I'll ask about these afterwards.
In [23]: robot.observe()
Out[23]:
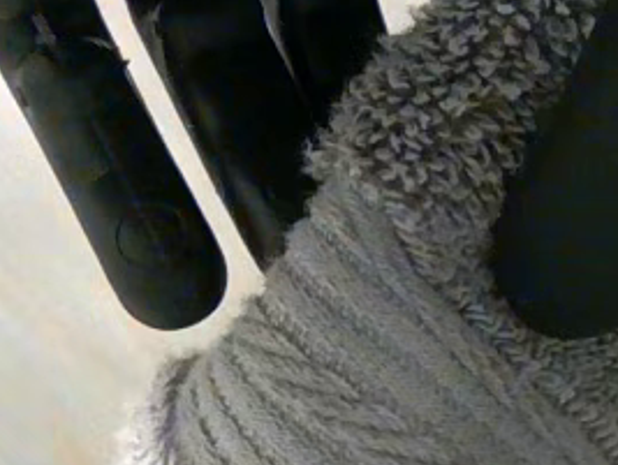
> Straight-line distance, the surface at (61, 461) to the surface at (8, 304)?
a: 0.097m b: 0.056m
a
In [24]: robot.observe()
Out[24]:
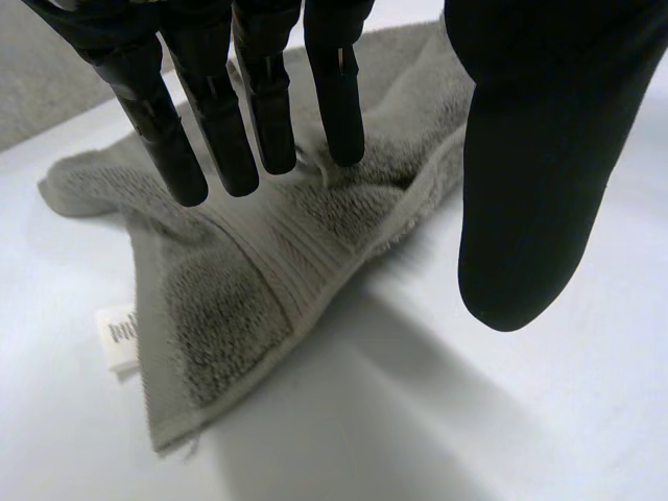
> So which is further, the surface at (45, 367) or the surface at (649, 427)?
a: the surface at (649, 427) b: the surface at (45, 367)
b
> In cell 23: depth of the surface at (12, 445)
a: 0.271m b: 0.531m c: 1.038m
b
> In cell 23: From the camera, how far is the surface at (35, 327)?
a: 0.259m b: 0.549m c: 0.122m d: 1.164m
b
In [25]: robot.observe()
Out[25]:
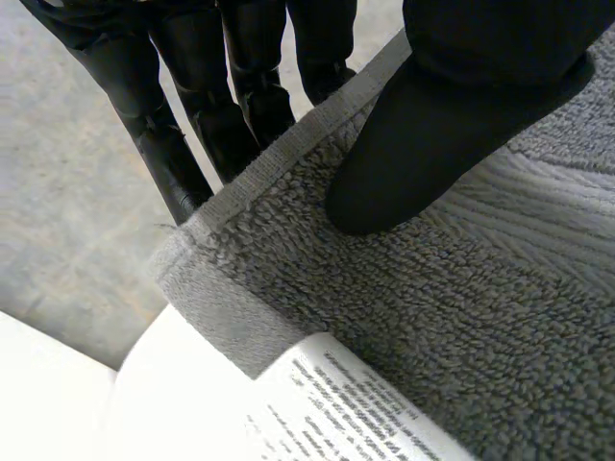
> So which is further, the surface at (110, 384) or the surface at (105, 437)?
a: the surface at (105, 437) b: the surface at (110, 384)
b
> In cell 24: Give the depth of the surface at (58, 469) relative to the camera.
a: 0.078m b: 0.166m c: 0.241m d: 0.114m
c
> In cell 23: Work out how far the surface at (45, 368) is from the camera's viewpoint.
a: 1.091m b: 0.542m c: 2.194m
b
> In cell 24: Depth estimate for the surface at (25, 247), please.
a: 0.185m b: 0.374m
b
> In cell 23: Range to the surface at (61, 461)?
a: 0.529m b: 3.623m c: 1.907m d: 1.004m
a
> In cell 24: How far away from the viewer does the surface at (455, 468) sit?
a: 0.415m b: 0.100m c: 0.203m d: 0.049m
c
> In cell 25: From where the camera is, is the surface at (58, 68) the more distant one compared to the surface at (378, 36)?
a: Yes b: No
b
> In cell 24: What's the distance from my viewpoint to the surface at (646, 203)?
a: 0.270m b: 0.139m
a
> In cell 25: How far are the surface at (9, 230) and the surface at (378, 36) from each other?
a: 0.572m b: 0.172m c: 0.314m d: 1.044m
a
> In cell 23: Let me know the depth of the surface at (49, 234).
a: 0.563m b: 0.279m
a
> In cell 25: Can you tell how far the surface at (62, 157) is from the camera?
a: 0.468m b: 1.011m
a
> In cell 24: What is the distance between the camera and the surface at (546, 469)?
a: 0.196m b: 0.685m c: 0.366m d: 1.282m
a
